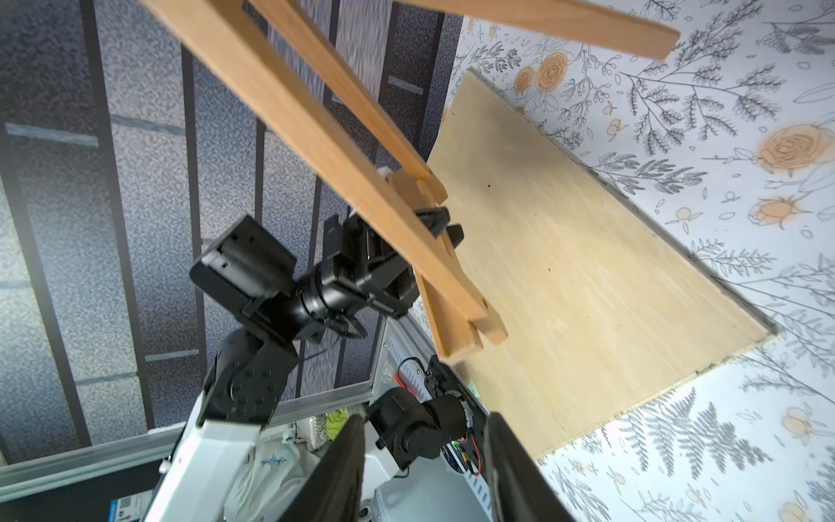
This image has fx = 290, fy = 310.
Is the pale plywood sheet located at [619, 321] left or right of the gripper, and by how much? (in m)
0.185 metres to the right

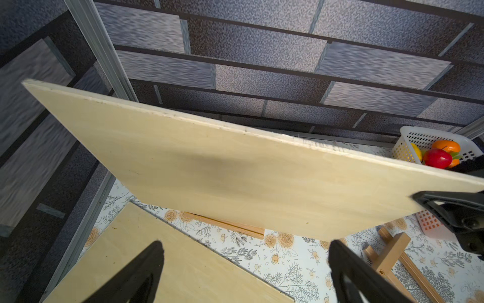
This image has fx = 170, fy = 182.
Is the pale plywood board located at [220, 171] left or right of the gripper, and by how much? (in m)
0.029 metres to the left

